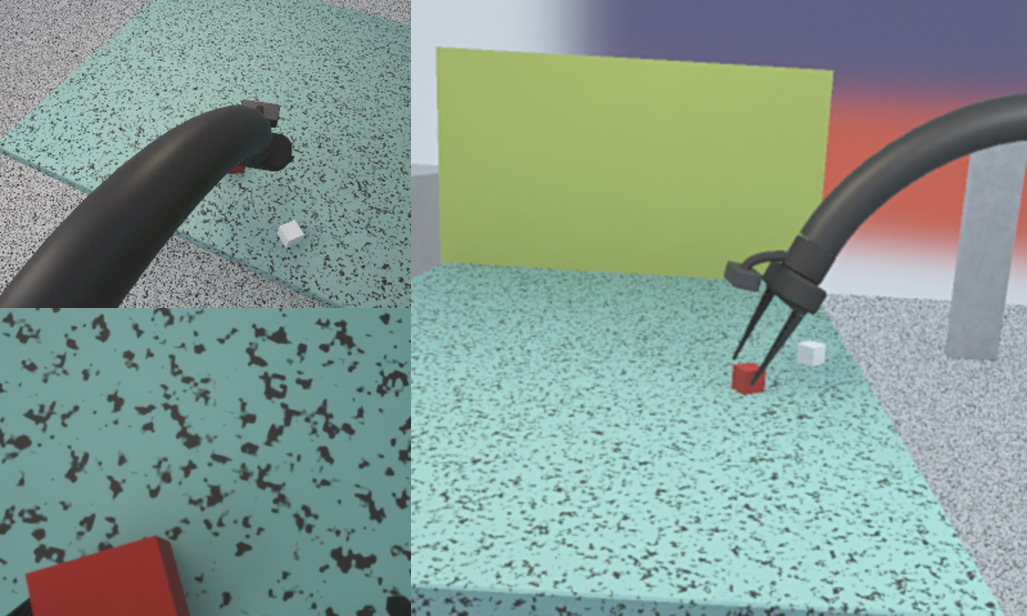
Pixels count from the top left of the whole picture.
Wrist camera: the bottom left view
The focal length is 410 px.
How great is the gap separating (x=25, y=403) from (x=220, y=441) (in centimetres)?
6.7

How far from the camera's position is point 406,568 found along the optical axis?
0.125 m

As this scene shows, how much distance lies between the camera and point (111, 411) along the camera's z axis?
0.141 metres

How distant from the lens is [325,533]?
129 mm

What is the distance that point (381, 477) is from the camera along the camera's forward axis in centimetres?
13.3

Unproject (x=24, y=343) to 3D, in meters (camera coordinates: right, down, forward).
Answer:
(-0.062, -0.041, 0.147)

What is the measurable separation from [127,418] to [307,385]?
2.47 inches

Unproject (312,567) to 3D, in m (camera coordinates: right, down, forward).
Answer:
(0.034, 0.034, 0.126)

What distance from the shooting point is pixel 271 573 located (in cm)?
12.6

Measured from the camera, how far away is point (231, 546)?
129 mm

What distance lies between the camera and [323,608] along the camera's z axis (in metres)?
0.123

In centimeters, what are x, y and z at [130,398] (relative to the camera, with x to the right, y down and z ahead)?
(-2.5, -2.1, 14.2)

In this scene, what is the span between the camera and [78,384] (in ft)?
0.470

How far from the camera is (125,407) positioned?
141 mm
